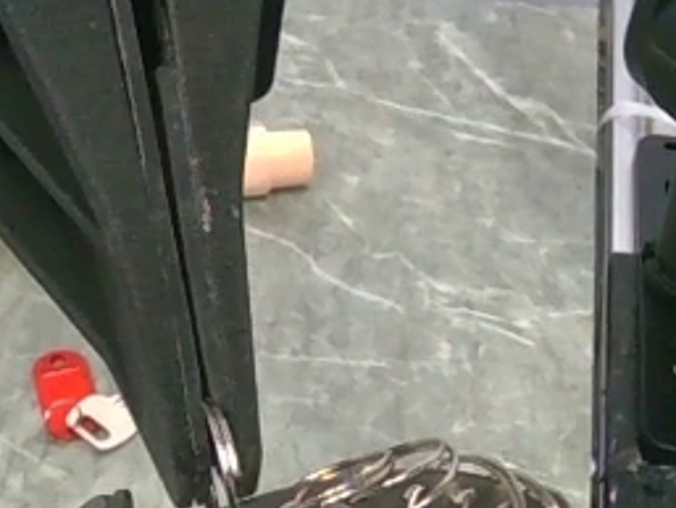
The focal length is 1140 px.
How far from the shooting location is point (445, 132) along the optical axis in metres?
0.578

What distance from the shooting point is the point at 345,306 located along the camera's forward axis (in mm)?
477

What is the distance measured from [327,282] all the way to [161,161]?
335mm

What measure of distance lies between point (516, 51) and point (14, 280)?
304 mm

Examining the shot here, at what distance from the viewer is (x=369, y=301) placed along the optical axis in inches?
18.88

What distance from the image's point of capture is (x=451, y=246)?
0.509 m

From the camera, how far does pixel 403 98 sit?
0.604m

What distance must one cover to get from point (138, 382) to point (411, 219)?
0.372 metres

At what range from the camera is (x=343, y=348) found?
0.458 meters

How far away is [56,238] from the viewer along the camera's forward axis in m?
0.179

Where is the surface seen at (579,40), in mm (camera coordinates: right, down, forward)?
(131, -114, 649)

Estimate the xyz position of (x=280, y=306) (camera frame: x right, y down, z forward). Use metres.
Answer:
(-0.025, 0.023, 0.477)

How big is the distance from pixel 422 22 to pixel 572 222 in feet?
0.636

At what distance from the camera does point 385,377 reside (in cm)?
44.4

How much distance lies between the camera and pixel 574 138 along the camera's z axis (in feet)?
1.888

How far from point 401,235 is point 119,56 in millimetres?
371

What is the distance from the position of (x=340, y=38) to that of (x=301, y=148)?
5.72 inches

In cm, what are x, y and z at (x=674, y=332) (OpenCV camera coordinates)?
(13.0, 3.2, 44.9)
